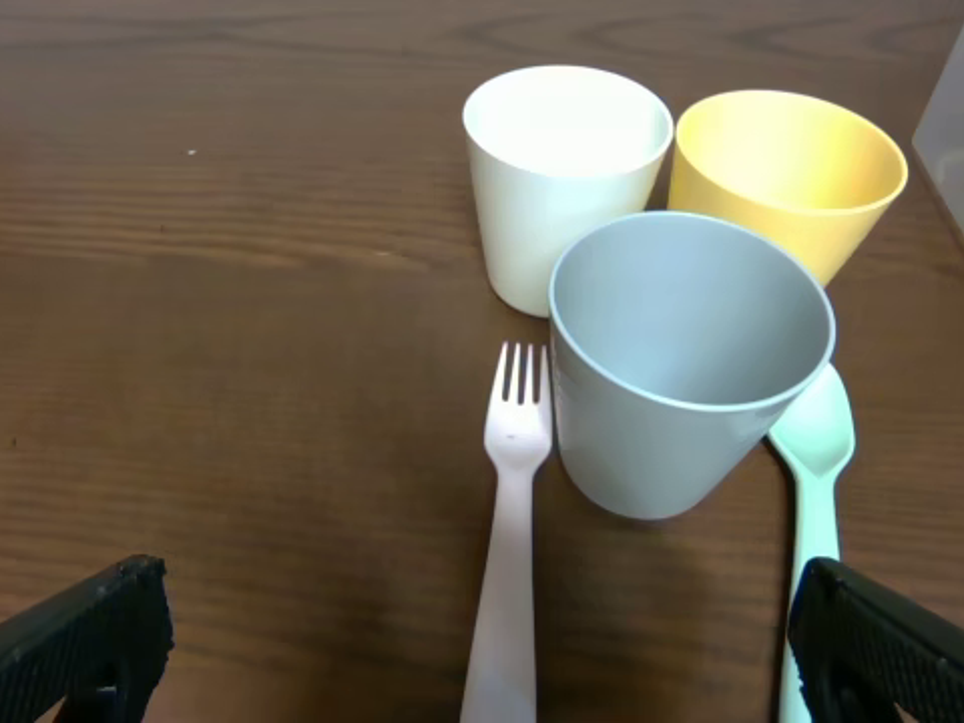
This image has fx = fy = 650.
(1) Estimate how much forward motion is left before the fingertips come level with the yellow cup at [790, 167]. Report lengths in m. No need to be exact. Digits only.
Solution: 0.20
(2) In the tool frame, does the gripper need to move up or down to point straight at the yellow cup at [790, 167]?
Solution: up
